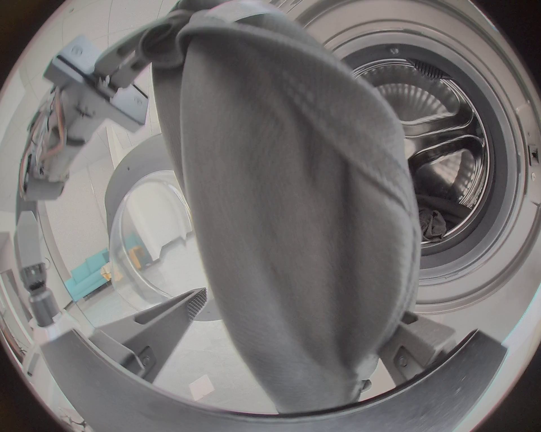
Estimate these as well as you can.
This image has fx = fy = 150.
Question: Does the spot at (191, 330) sit beyond the 900 mm mark from the camera? Yes or no?
Answer: No.

Question: Does the spot at (147, 177) sit beyond the 110 mm mark from the camera? Yes or no?
Answer: Yes.

Question: Does the spot at (228, 346) sit beyond the 700 mm mark from the camera? Yes or no?
Answer: No.

